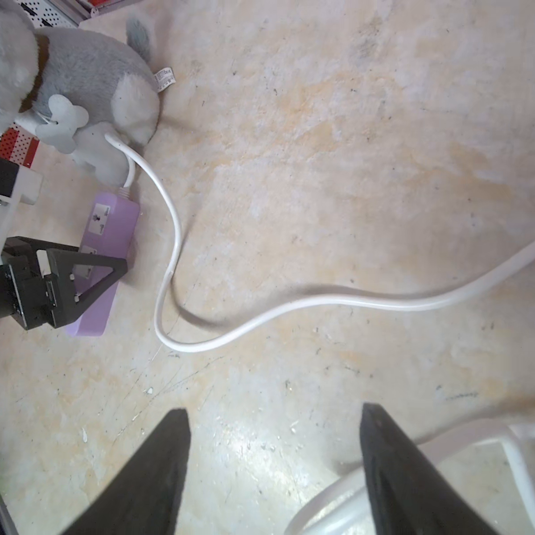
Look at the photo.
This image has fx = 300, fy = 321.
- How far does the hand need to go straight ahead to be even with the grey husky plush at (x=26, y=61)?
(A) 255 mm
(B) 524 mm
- (A)
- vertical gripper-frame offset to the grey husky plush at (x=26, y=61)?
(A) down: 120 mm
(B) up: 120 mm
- (B)
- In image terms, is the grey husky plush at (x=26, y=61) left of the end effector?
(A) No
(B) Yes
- (B)
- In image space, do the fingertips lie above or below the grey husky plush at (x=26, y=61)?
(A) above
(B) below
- (B)
